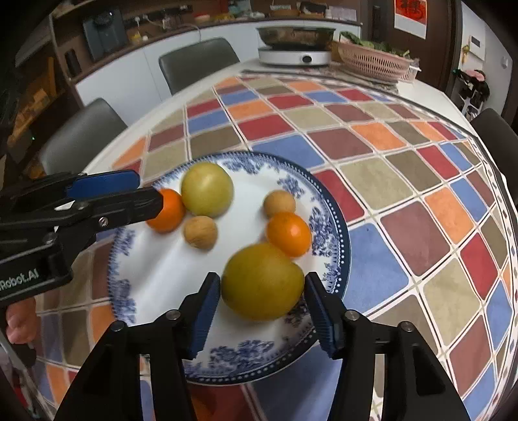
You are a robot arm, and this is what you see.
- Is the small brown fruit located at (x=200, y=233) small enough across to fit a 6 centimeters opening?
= Yes
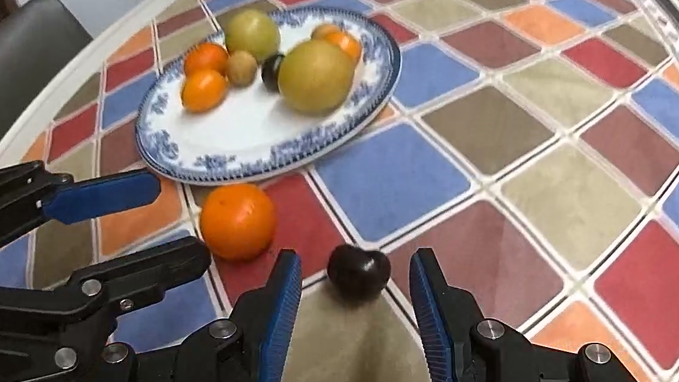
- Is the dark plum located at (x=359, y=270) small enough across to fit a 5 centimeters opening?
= Yes
